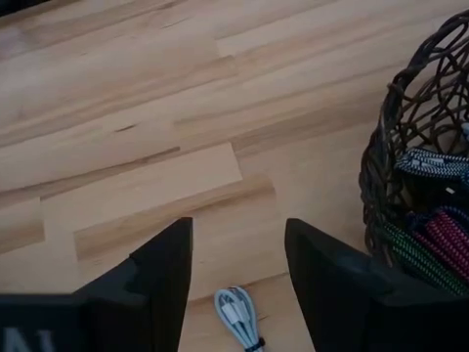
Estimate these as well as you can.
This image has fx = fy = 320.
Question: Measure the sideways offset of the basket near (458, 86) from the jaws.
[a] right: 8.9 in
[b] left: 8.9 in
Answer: a

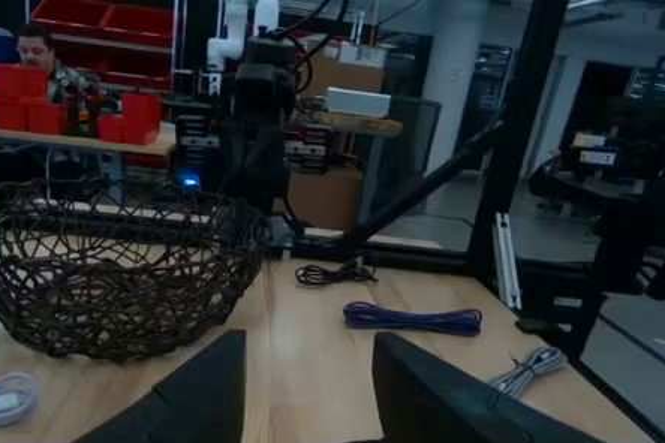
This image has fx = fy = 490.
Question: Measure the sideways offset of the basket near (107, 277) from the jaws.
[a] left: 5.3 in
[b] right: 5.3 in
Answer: a

